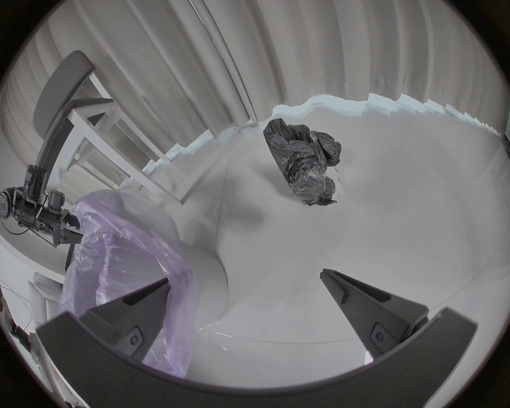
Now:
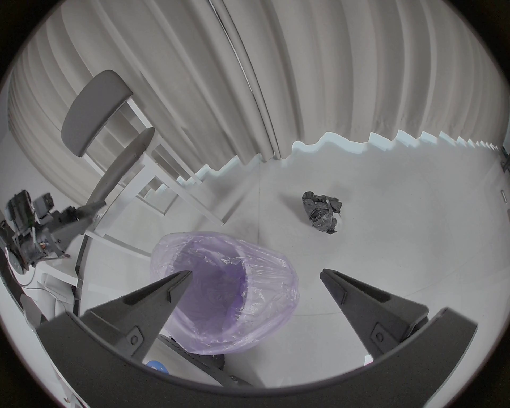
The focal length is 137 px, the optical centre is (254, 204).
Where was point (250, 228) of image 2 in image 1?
[210, 208]
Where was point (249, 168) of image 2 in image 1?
[223, 140]
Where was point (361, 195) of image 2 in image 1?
[367, 157]
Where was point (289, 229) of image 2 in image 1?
[262, 206]
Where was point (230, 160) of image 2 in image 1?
[201, 134]
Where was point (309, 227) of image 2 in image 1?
[291, 201]
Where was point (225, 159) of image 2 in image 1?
[194, 132]
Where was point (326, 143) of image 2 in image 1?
[315, 105]
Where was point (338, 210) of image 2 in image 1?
[335, 160]
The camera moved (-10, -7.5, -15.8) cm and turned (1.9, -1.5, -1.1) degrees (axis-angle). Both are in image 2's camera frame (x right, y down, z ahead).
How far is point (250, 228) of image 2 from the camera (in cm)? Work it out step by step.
Match in image 1: (210, 208)
Lens distortion: small
Corrected for the turn = (210, 208) rotated by (-1.9, 1.5, 1.1) degrees = (214, 212)
Parallax in x = 214 - 250 = -36 px
Pixels from centre = 214 - 254 = -40 px
Depth = (focal length * move right - pixels from centre * move ahead) / parallax = (137 * (-10) - (-40) * (-15.8)) / (-36) = (-1370 - 632) / (-36) = -2002 / (-36) = 55.6 cm
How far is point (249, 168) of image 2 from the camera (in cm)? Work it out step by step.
Match in image 1: (223, 140)
Lens distortion: too large to triangulate
Estimated depth ~ 74.4 cm
